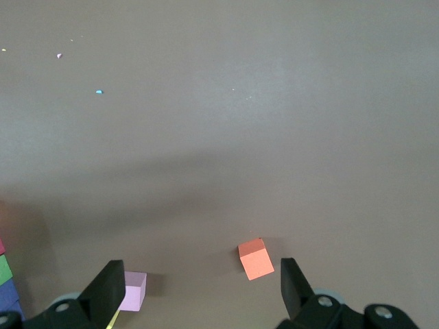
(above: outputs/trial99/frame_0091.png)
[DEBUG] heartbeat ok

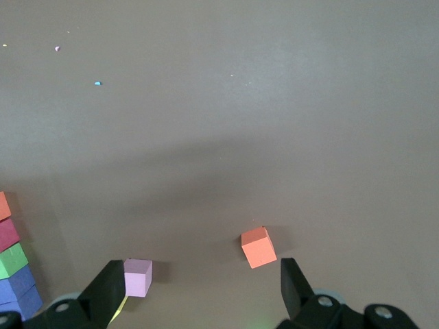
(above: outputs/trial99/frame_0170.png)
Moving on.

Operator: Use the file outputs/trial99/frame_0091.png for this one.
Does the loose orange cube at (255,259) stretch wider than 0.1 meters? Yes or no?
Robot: No.
